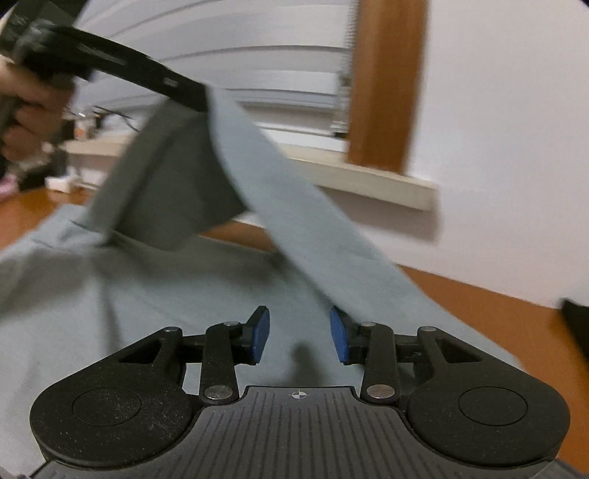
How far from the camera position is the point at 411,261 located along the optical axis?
0.34 m

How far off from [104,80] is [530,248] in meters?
0.96

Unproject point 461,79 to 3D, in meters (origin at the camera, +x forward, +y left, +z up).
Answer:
(0.236, -0.185, 0.198)

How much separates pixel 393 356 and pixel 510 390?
3.6 cm

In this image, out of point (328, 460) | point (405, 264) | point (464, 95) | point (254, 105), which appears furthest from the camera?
point (254, 105)

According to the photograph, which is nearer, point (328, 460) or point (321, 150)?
point (328, 460)

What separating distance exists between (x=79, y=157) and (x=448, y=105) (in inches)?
30.95

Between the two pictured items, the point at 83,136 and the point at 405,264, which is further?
the point at 83,136

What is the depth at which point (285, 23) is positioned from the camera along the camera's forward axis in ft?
1.10

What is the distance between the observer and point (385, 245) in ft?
1.15

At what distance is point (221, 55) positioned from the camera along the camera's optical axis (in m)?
0.39

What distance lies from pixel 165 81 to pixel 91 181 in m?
0.58

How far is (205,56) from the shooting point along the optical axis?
399mm

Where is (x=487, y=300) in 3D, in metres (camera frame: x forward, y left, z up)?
(0.293, -0.238, -0.064)

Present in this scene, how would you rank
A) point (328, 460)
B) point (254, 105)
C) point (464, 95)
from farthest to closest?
point (254, 105) → point (464, 95) → point (328, 460)

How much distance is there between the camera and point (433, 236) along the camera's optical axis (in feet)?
1.06

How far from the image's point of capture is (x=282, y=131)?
0.43 m

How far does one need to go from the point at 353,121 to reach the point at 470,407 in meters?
0.31

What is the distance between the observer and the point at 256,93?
0.40 meters

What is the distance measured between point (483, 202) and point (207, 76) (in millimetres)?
488

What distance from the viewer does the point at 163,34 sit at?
0.40 m

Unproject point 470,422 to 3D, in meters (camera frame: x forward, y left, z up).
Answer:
(0.043, -0.036, -0.037)

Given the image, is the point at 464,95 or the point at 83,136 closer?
the point at 464,95
